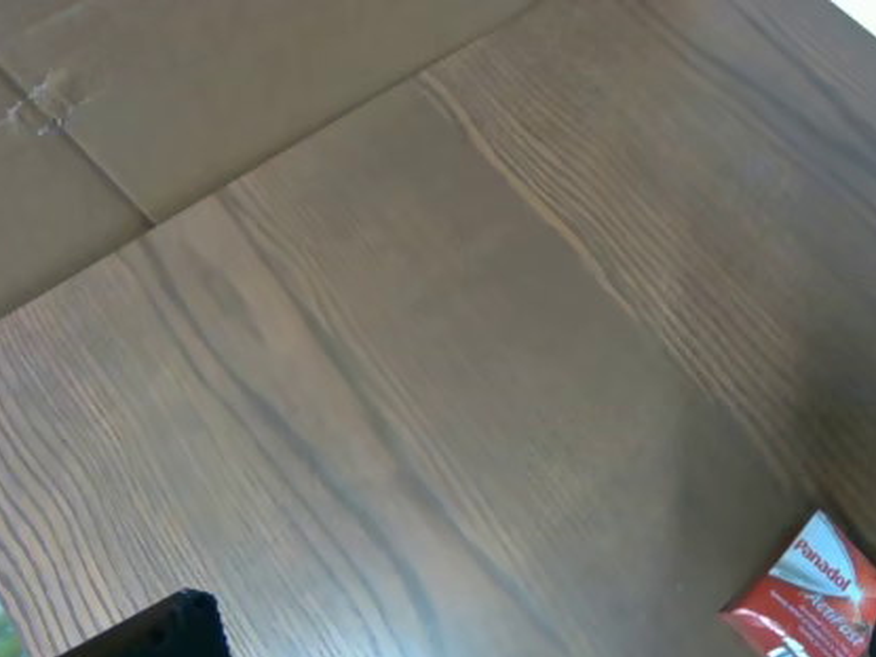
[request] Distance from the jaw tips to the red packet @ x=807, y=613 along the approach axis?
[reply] 22.7 cm
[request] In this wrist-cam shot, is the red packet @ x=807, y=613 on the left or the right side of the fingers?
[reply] right
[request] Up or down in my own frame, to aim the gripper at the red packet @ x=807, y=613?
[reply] down
